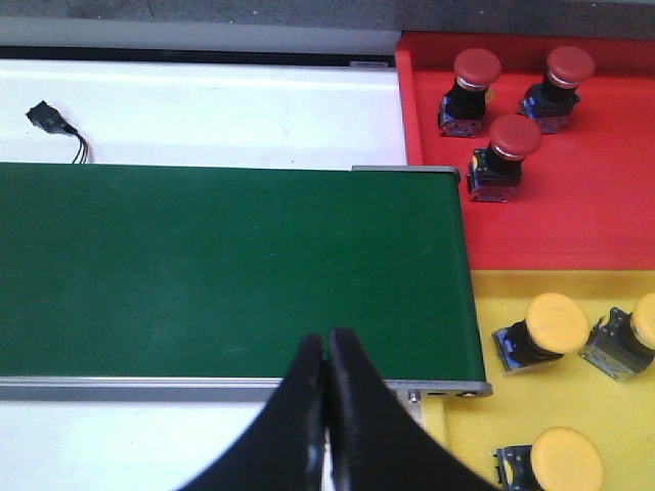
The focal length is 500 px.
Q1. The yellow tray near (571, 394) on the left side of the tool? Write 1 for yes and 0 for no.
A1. 0

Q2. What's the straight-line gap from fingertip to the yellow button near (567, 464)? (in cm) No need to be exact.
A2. I'd put it at 22 centimeters.

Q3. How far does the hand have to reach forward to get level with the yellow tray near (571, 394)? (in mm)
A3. Around 201 millimeters forward.

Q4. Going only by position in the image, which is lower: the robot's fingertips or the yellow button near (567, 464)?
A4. In the image, the yellow button near (567, 464) appears lower than the robot's fingertips.

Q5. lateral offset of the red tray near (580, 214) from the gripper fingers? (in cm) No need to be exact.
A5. My estimate is 21 centimeters right.

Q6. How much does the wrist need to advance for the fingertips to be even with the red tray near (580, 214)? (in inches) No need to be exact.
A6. 12 inches along the approach axis.

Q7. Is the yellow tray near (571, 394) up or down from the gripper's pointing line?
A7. Go down.

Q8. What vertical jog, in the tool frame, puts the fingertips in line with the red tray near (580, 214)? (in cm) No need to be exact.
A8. Shift 6 centimeters down.

